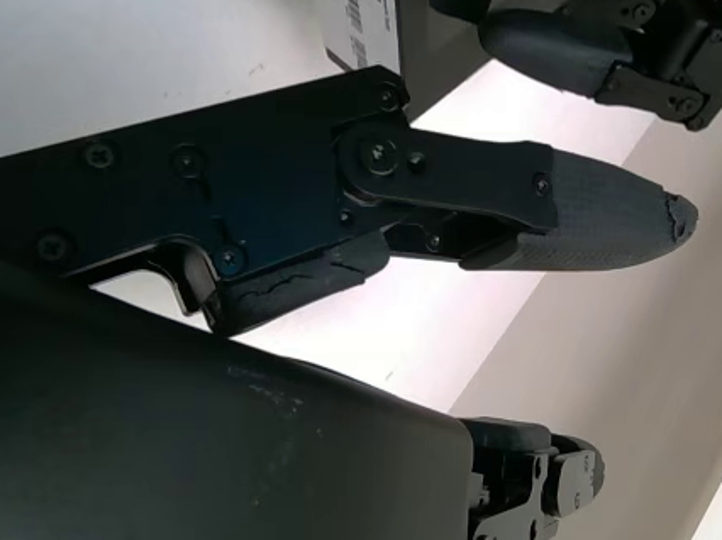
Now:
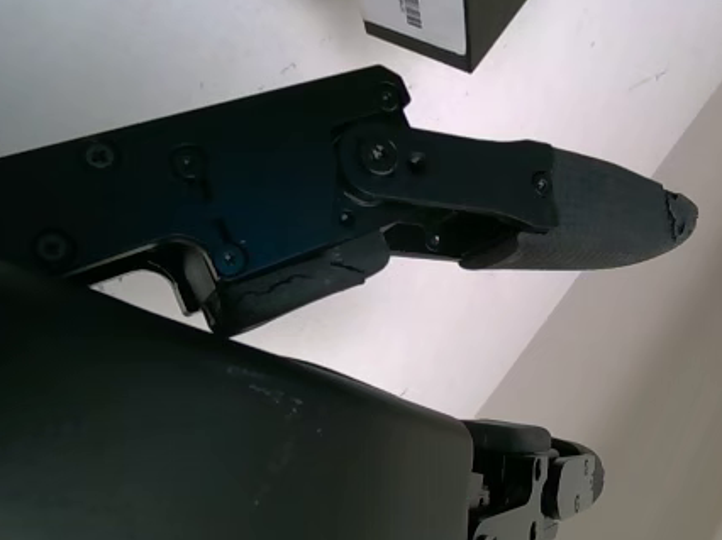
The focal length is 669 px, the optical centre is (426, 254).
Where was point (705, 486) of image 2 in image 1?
[691, 449]
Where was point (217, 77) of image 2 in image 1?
[182, 84]
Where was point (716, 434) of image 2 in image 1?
[701, 398]
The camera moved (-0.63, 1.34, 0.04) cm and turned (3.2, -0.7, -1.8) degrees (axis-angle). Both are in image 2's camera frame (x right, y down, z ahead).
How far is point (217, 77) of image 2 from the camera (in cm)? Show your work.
In image 1: (182, 84)
Lens distortion: small
With the camera's turn undone = (182, 84) rotated by (-3.2, 0.7, 1.8) degrees = (199, 117)
Disparity in y = 117 − 77 = 40 px
Pixels from centre = 117 − 254 = -137 px
Depth = (focal length × move down − pixels from centre × move ahead) / disparity = (669 × 1.34 − (-137) × 0.04) / 40 = (896.46 − (-5.48)) / 40 = 901.94 / 40 = 22.5 cm
